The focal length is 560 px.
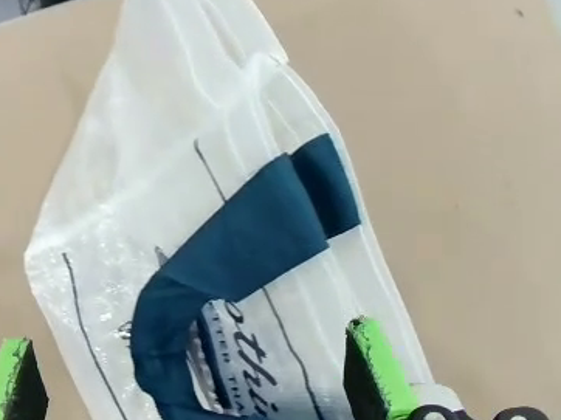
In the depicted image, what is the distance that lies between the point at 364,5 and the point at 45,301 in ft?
1.325

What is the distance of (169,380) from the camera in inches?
12.88

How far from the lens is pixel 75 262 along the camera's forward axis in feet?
1.316

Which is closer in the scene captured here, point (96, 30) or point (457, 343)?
point (96, 30)

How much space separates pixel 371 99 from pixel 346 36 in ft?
0.217

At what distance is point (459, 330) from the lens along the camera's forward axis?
0.514 metres

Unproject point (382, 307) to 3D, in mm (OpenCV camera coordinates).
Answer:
(38, 36, 207)

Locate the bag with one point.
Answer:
[220, 199]

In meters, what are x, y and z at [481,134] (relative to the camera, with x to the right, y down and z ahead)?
(0.211, -0.077, 0.560)

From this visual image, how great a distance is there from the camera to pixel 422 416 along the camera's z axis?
10.1 cm

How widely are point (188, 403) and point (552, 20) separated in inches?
24.78

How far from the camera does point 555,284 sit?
0.571 metres

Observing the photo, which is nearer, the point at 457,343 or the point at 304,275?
the point at 304,275

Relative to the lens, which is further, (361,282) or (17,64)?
(17,64)

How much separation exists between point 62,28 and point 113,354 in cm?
26.8

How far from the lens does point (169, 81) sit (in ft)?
0.786

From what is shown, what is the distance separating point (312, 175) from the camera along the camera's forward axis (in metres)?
0.199

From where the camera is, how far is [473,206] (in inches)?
21.29
